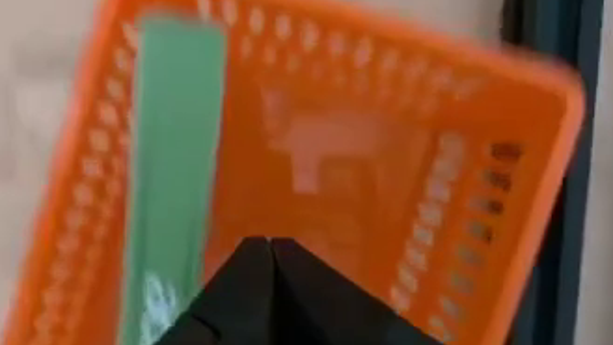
Find an orange basket and give the pixel. It may not be in the frame, in which case answer null.
<356, 138>

what's the real distance pixel <261, 312> to pixel <140, 4>
Answer in cm. Reply in plain English.
approx 8.9 centimetres

Please identify which of pixel <541, 165> and pixel <205, 129> is nearest the camera. Reply in plain English.
It looks like pixel <205, 129> is nearer.

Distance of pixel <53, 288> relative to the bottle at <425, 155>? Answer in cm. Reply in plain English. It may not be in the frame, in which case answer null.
null

